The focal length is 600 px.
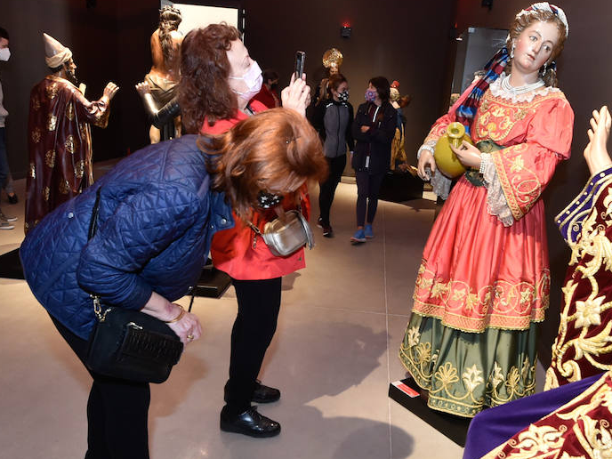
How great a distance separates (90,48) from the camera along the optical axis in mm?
9987

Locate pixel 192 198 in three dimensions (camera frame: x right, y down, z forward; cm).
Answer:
(-28, -7, 159)

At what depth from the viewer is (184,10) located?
10.1 metres

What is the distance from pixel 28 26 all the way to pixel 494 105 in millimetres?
7620

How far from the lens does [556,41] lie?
2.29m

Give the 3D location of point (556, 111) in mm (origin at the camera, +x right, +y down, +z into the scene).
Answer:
(956, -444, 2268)

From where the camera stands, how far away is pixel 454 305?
250cm

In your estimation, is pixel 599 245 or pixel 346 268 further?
pixel 346 268

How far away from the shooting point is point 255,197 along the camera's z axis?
1653 millimetres

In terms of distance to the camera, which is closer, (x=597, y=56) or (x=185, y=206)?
(x=185, y=206)

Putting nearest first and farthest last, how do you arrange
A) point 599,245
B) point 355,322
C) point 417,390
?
point 599,245, point 417,390, point 355,322

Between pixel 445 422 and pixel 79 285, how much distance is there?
182cm

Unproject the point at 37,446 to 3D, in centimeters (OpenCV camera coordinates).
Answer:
(-111, 91, 256)

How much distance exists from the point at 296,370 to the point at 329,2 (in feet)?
25.9

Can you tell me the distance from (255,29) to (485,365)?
8679 millimetres

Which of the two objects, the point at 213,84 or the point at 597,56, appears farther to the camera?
the point at 597,56

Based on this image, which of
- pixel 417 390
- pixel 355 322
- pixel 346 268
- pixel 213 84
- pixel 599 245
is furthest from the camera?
pixel 346 268

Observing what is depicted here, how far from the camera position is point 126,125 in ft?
35.4

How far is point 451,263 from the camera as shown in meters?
2.55

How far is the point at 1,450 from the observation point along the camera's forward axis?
8.26 feet

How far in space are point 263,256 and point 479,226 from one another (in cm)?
90

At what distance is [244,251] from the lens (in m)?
2.39

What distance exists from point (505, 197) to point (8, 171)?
5.28 meters
